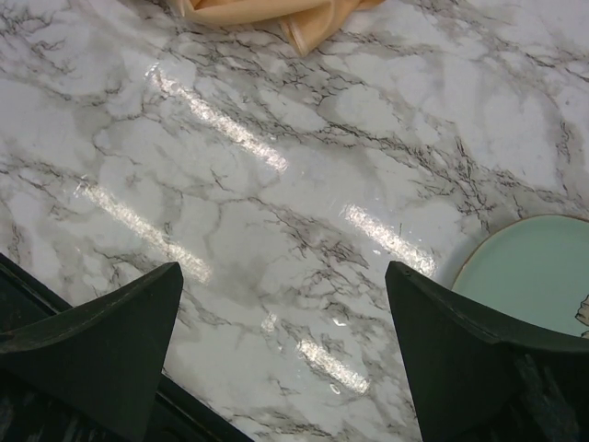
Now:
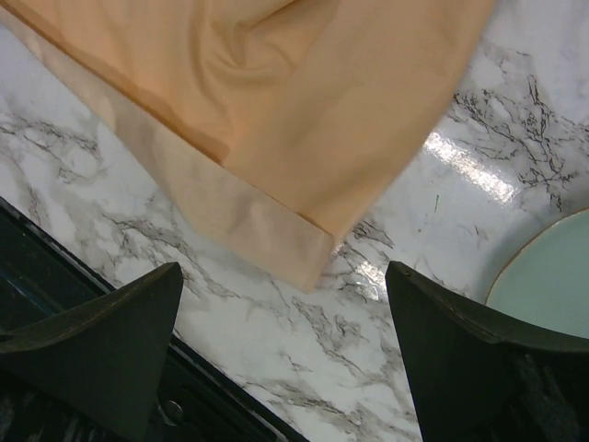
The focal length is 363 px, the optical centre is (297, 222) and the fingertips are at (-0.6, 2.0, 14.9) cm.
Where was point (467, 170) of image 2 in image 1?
[420, 204]
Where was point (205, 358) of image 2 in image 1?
[191, 393]
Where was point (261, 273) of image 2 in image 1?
[253, 299]
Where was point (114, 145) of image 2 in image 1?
[116, 183]
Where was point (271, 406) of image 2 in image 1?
[258, 438]
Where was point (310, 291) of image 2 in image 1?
[298, 312]
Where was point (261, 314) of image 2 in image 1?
[251, 339]
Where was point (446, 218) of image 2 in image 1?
[409, 242]
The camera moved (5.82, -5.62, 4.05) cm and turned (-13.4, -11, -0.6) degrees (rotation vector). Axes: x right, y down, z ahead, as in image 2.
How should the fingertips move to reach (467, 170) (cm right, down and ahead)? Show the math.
In image 1: (420, 204)
Lens distortion: small
Corrected for the turn = (420, 204) rotated by (13.4, 11, 0.6) degrees = (513, 112)
Parallax in y = 112 - 170 = -58 px
Pixels from centre = 112 - 222 = -110 px
Depth = (focal length * move down - pixels from centre * move ahead) / parallax = (363 * (-5.62) - (-110) * 4.05) / (-58) = (-2040.06 - (-445.5)) / (-58) = -1594.56 / (-58) = 27.5 cm
Right of the camera ≈ 13.0 cm
Down from the camera ≈ -4.0 cm
Offset = (right, down, depth) - fingertips = (13.0, -4.0, 27.5) - (-0.6, 2.0, 14.9) = (13.6, -6.0, 12.6) cm
Would the fingertips close on that exact spot? no
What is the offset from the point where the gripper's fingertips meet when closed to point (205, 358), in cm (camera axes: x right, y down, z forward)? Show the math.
In image 1: (191, 393)
Lens distortion: small
Corrected for the turn = (191, 393) rotated by (13.4, 11, 0.6) degrees = (268, 293)
Parallax in y = 293 - 358 = -65 px
Pixels from centre = 293 - 222 = 71 px
Depth = (focal length * move down - pixels from centre * move ahead) / parallax = (363 * (-5.62) - 71 * 4.05) / (-65) = (-2040.06 - 287.55) / (-65) = -2327.61 / (-65) = 35.8 cm
Right of the camera = (x - centre x) * depth / focal length = (205 - 297) * 35.8 / 363 = -9.1 cm
Down from the camera = (y - centre y) * depth / focal length = (358 - 222) * 35.8 / 363 = 13.4 cm
Offset = (right, down, depth) - fingertips = (-9.1, 13.4, 35.8) - (-0.6, 2.0, 14.9) = (-8.5, 11.4, 20.9) cm
Would the fingertips close on that exact spot? no
